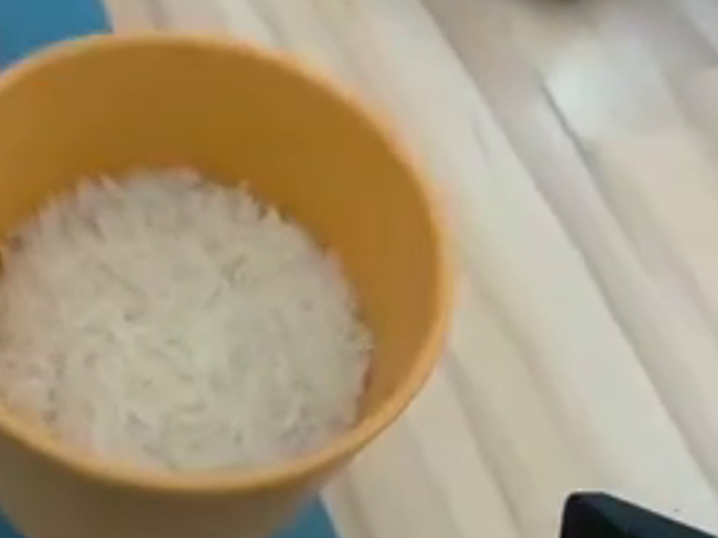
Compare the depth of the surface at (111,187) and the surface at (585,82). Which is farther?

The surface at (585,82).

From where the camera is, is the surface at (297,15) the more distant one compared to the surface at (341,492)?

Yes.

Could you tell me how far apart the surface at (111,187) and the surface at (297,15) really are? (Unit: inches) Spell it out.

Seven inches.

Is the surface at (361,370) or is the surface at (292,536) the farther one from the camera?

The surface at (292,536).

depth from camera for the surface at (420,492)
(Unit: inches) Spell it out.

Nine inches.

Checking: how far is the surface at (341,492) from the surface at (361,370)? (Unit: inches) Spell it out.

Three inches.

